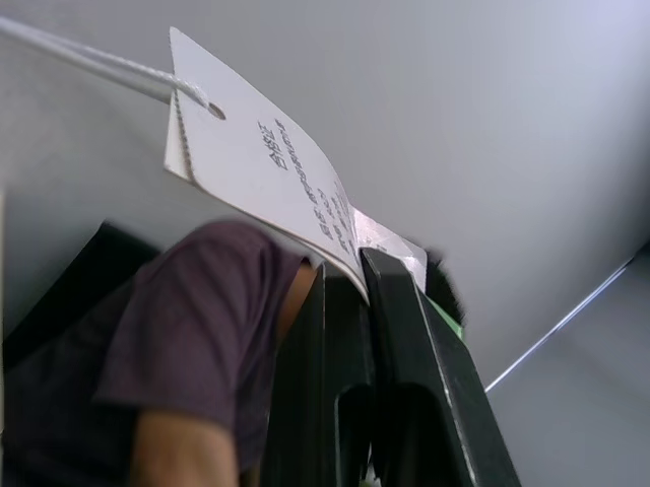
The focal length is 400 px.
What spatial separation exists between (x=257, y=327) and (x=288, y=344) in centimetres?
50.2

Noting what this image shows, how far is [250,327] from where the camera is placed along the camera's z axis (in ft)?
1.706

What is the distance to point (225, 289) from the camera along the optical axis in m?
0.504

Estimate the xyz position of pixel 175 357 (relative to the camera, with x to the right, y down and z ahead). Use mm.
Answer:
(-154, 122, 425)

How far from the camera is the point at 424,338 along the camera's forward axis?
0.210ft

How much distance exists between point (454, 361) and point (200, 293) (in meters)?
0.456

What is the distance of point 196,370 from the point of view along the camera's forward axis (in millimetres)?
421

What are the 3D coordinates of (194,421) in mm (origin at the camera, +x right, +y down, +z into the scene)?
(-122, 174, 387)

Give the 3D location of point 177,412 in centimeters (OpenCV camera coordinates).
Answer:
(-13.9, 16.6, 38.9)

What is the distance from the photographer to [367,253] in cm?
8.4

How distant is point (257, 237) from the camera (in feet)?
1.959

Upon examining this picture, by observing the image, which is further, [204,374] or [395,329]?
[204,374]

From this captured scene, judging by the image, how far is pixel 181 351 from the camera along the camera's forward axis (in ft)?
1.414

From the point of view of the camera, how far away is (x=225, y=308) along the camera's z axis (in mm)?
490

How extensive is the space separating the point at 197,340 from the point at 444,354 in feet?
1.384

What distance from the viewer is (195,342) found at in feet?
1.451

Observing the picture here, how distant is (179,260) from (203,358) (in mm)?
146

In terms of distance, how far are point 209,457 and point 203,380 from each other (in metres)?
0.074

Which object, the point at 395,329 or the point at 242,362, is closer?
the point at 395,329

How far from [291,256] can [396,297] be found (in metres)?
0.566
